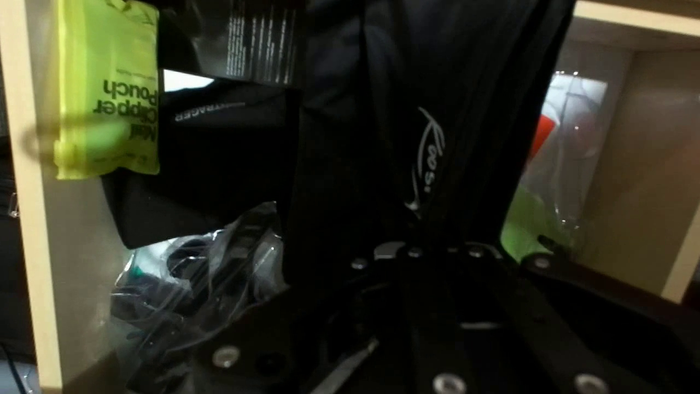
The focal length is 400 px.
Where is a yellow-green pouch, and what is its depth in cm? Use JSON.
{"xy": [109, 99], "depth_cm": 19.9}
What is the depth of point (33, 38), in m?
0.168
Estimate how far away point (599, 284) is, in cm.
11.0
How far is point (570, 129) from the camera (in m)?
0.256
